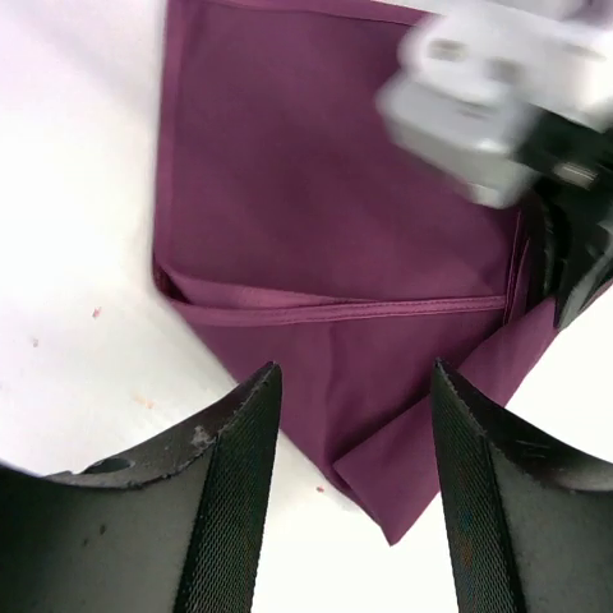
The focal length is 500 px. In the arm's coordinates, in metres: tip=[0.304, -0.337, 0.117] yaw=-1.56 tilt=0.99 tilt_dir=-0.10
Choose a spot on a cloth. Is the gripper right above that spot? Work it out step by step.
Cloth: at (319, 254)
Going straight down, the gripper lands at: (318, 367)
Error right in the image ≈ 0.001 m
Error up in the image ≈ 0.058 m
Image right, in the arm's axes = (cos(yaw), sin(yaw)) = (cos(-1.56), sin(-1.56)) = (0.011, -1.000)
Image up, in the arm's axes = (-sin(yaw), cos(yaw)) = (1.000, 0.011)
Move = error right × image right + error up × image up = 0.001 × (0.011, -1.000) + 0.058 × (1.000, 0.011) = (0.058, 0.000) m
Target = tip + move = (0.304, -0.337) + (0.058, 0.000) = (0.362, -0.337) m
Length of the move = √(0.058² + 0.000²) = 0.058 m
Lined up (within 0.02 m)? 0.058 ≥ 0.02, so no
